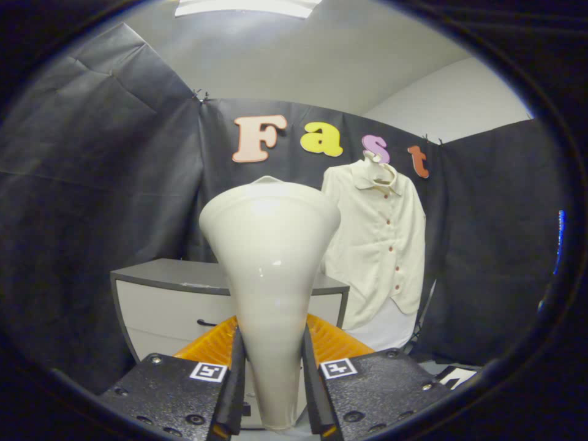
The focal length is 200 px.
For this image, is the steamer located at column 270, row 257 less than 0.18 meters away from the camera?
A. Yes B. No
A
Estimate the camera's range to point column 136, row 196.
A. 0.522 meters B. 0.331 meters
A
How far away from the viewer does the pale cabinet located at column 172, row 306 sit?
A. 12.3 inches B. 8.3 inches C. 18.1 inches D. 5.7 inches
A
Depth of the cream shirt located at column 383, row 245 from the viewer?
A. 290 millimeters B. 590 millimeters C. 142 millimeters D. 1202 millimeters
B
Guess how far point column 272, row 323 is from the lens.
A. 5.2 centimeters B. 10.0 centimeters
B
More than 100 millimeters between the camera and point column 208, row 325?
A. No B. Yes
B
